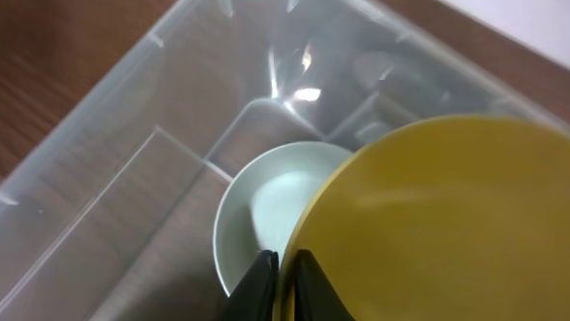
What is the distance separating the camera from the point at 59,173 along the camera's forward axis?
122 millimetres

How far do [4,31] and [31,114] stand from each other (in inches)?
3.20

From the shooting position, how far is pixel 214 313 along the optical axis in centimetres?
22.7

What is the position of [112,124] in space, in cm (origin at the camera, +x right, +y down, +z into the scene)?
(-7.3, -1.5, 13.1)

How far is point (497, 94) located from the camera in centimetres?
13.4

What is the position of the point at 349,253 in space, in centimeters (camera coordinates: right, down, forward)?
(2.5, 3.7, 12.4)

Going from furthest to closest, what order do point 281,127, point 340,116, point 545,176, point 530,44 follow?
point 530,44
point 281,127
point 340,116
point 545,176

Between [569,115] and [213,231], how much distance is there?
33.9cm

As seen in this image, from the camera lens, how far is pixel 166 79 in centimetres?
14.6

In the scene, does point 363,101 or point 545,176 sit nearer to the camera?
point 545,176

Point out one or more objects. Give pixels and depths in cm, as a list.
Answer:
- round yellow bowl (441,240): 12.9 cm
- pale bowl (251,215): 23.9 cm

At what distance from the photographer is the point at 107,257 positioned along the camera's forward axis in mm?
230

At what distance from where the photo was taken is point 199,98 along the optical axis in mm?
185

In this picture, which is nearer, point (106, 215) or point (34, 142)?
point (106, 215)

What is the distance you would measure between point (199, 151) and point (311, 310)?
7.84 inches

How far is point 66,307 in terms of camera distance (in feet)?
0.719

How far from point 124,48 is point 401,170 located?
255mm

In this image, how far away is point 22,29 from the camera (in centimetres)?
26.5
